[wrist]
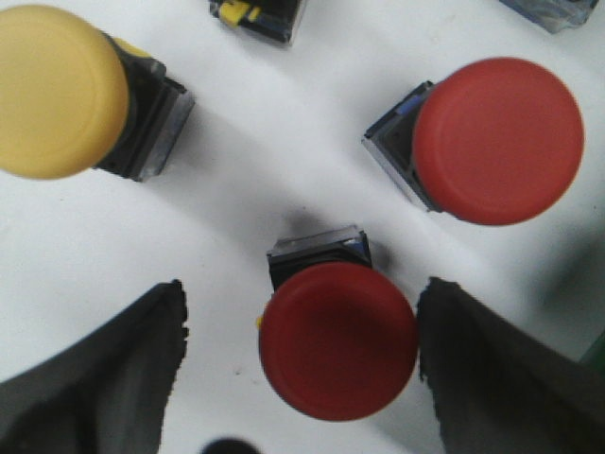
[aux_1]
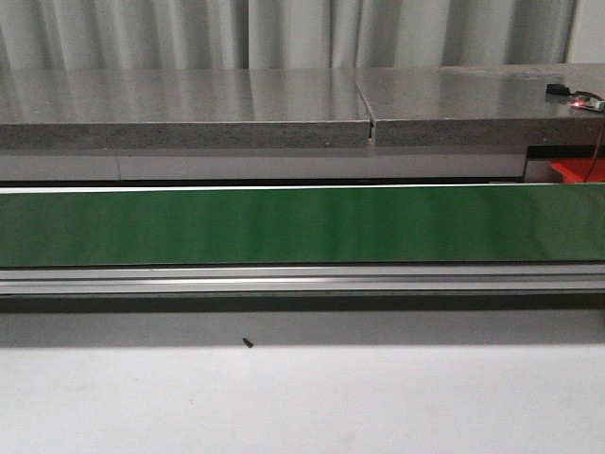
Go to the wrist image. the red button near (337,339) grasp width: 3.7 centimeters
